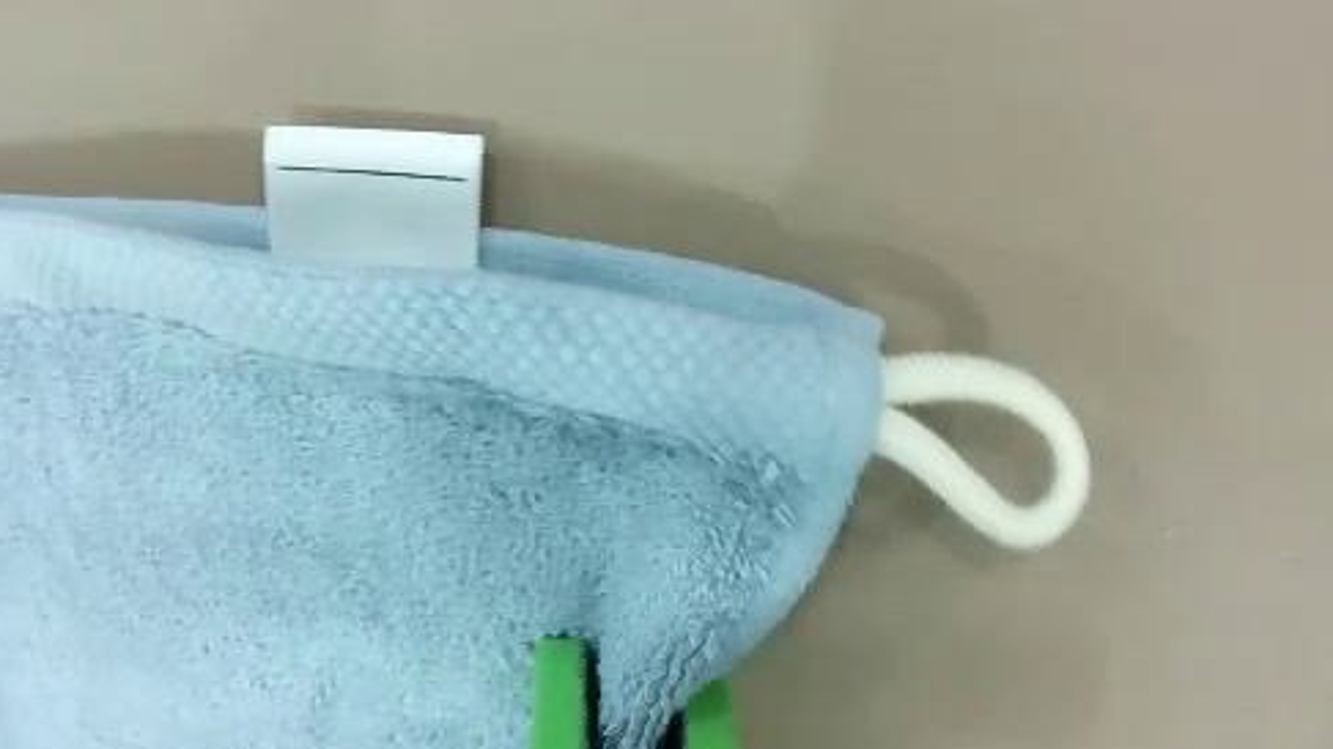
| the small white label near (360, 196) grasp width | 1.8 centimeters |
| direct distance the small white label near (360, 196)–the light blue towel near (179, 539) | 6.1 centimeters |
